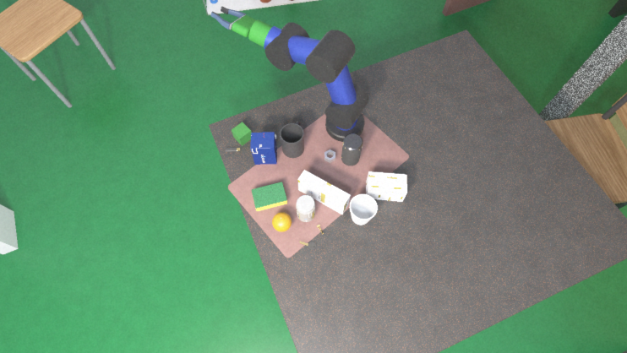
Prompt: Give me the range from the camera to the sponge at <269, 196>.
Response: The camera is 1.35 meters from the sponge at <269, 196>.

Prompt: Now find how far pixel <265, 35> is from the cube at <242, 133>.
Response: ~0.35 meters

Prompt: Is the box at <386, 186> less than 2 meters from the camera?
Response: Yes.

